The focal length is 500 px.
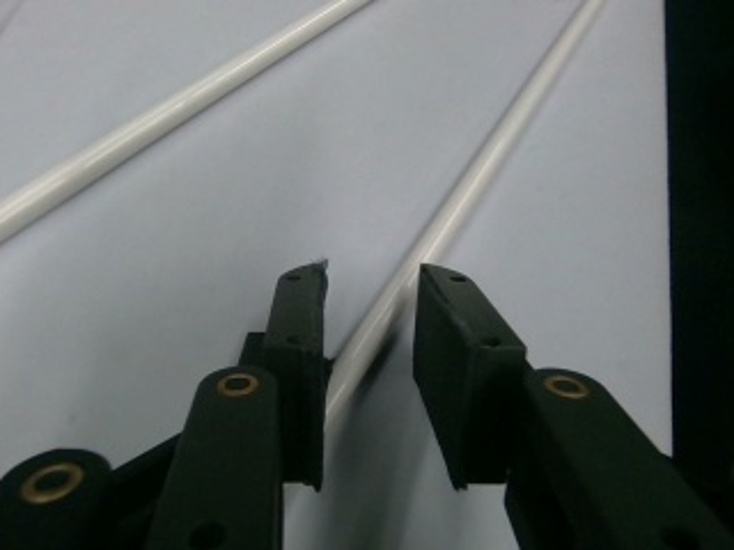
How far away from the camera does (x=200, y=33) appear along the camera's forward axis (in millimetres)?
142

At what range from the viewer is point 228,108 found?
0.134 meters

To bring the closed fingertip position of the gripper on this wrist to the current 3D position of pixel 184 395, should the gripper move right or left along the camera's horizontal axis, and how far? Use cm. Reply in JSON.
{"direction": "left", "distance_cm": 4.1}

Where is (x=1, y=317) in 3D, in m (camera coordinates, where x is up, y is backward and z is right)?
(-0.010, -0.109, -0.085)

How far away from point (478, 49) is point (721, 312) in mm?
125

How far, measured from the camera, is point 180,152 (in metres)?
0.128

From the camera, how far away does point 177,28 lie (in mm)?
142

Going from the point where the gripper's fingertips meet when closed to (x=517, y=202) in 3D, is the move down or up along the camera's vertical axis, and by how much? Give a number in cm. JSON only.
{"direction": "up", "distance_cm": 2.6}

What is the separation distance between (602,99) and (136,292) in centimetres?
13.6

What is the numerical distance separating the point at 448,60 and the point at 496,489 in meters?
0.114

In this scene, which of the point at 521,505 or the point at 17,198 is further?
the point at 17,198

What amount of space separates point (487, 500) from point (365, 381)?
3.4 centimetres

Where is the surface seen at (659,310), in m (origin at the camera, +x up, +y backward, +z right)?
(-0.009, -0.125, 0.070)

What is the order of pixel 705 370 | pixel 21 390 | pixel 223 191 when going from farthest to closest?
pixel 705 370 → pixel 223 191 → pixel 21 390

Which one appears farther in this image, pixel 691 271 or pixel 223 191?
pixel 691 271

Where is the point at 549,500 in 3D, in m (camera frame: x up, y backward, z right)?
(-0.028, -0.064, 0.023)

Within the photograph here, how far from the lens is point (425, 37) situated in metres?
0.148

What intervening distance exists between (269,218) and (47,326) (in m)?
0.058

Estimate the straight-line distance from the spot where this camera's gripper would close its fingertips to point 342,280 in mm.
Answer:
11

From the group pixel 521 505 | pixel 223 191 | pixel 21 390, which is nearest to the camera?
pixel 521 505

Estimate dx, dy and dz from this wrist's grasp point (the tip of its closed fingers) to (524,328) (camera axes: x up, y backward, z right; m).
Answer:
(-0.005, -0.006, 0.036)

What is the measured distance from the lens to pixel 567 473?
0.057 metres

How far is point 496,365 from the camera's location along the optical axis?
0.235 ft

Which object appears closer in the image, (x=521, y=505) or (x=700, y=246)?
(x=521, y=505)

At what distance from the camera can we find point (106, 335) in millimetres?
110

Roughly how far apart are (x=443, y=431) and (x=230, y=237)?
70 mm

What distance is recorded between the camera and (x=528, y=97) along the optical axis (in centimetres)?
14.4
